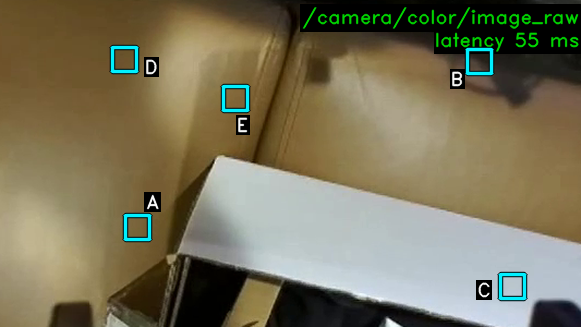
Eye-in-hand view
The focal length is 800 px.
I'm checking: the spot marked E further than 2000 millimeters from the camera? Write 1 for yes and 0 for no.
0
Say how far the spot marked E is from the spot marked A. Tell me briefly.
It's about 157 millimeters.
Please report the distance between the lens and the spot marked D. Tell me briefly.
The camera is 750 millimeters from the spot marked D.
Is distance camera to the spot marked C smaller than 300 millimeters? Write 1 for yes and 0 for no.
0
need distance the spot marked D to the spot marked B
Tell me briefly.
Around 355 millimeters.
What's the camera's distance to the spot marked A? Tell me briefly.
The camera is 776 millimeters from the spot marked A.
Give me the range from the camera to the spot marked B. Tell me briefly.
It's roughly 855 millimeters from the lens.
